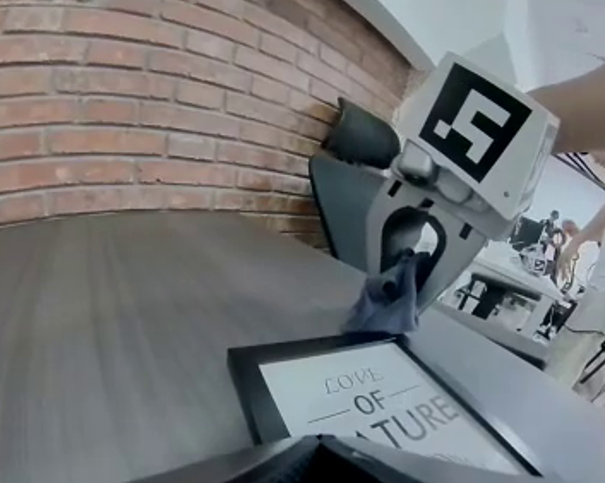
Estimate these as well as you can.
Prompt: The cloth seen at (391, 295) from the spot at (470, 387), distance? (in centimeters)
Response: 10.5

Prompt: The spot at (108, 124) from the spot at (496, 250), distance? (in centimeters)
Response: 154.1

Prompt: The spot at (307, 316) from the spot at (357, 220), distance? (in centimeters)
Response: 54.7

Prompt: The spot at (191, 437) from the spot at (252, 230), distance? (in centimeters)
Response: 45.7

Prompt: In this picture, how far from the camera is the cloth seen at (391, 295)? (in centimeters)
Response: 19.7

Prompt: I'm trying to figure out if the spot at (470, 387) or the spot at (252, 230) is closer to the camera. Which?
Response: spot at (470, 387)

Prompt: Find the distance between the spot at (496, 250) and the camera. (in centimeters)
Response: 114.2

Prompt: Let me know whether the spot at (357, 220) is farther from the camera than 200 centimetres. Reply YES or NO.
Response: NO

